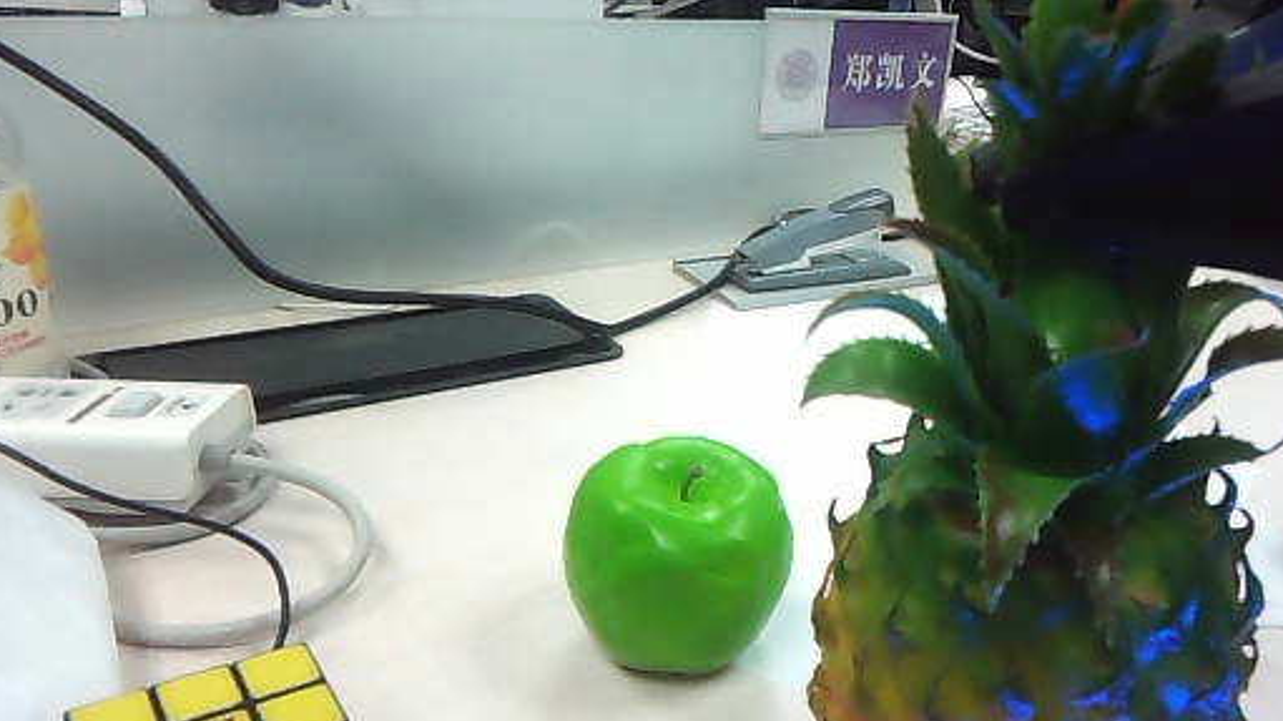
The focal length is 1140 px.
To move the view from the glossy green apple over to the power strip, should the frame pan right or left?
=> left
A rope from the camera is just long enough to reach the glossy green apple. Would it reach the pineapple too?
=> yes
If the glossy green apple and the pineapple swapped places, on which side of the glossy green apple would the pineapple then be in the image, left or right?
=> left
To set a cup at the far left of the pair in the image, next to which object should it go, the power strip or the pineapple?
=> the power strip
Would it be accurate to say the glossy green apple is farther from the camera than the pineapple?
=> yes
